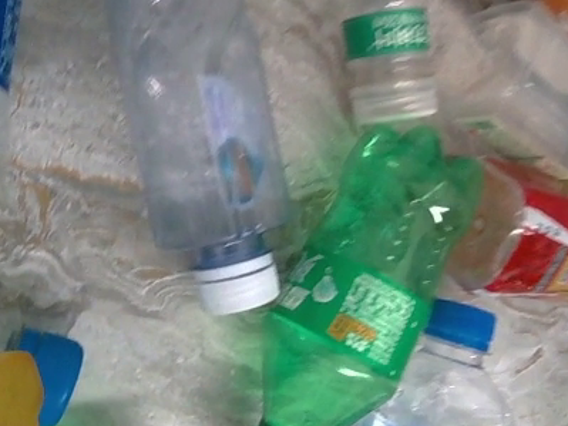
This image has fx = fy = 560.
Say the depth of point (x=225, y=395). (in inches) No need to be exact.
Answer: 10
quick q: point (x=309, y=346) under 6in from the cam? Write 1 for yes and 0 for no.
Answer: 0
Looking at this photo, would you say point (x=302, y=4) is nearer to the camera than point (x=234, y=261)? Write 1 for yes and 0 for no.
Answer: 0
the depth at point (x=507, y=91), in inches? No need to be exact.
Answer: 10
How far does point (x=276, y=90) lie from the point of view of this shot, in inches? No need to be exact.
Answer: 10
How far away from the viewer does point (x=457, y=329) sit, in inches? No need to be exact.
Answer: 10
From point (x=302, y=4), how far is point (x=457, y=329), in inches? No need to be exact.
Answer: 7
